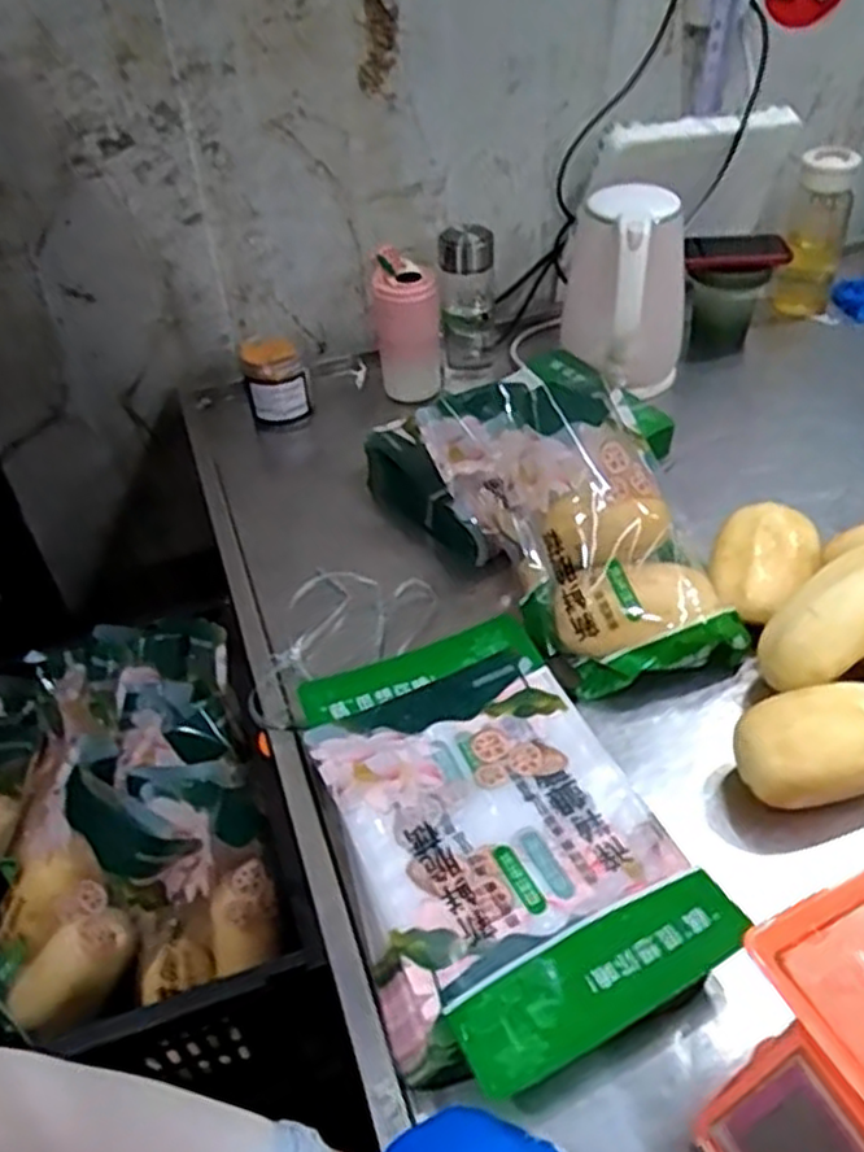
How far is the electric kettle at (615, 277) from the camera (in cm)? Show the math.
Edges: (638, 182), (619, 386)
Physical span ~ 24.0 cm
Span in the image = sqrt((638 - 619)**2 + (386 - 182)**2) = 205 px
Focal length ~ 900 px
Depth = focal length * physical span / span in the image = 900 * 24.0 / 205 = 105.4 cm
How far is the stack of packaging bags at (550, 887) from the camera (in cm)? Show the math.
Edges: (454, 634), (594, 1050)
Physical span ~ 32.3 cm
Span in the image = sqrt((594 - 454)**2 + (1050 - 634)**2) = 439 px
Depth = focal length * physical span / span in the image = 900 * 32.3 / 439 = 66.2 cm
